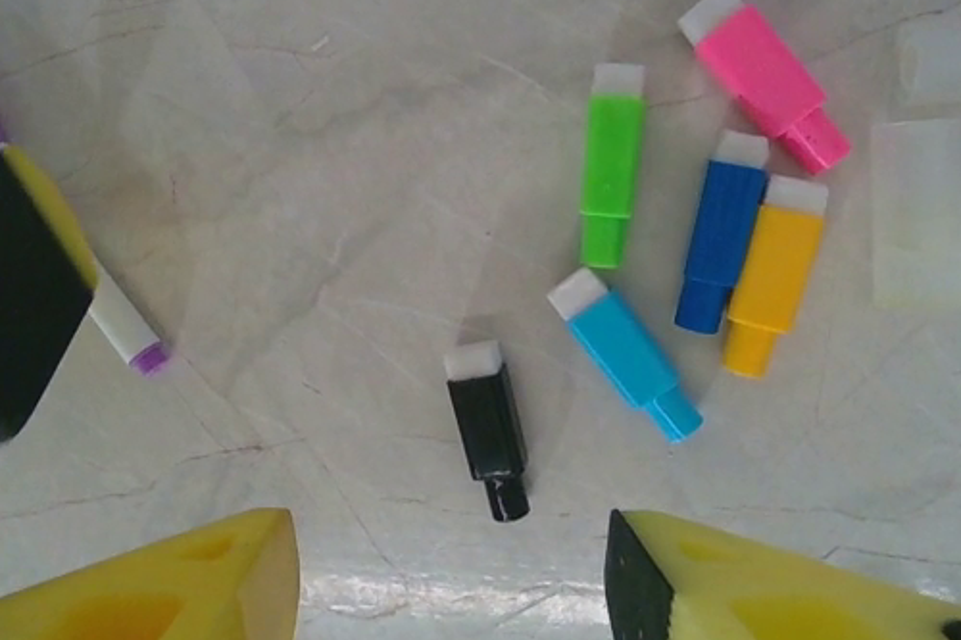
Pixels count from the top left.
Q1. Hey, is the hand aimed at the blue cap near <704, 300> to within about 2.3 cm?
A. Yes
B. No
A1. B.

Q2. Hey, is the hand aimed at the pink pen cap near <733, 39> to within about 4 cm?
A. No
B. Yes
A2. A.

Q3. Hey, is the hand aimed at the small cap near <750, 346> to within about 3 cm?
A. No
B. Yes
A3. A.

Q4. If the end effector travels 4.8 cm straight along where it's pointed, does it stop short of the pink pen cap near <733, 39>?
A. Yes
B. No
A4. A.

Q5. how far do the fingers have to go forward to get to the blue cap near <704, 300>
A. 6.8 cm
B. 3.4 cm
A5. A.

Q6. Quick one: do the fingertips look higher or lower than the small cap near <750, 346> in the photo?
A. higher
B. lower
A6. B.

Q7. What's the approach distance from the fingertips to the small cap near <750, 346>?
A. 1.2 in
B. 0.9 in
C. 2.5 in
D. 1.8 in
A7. C.

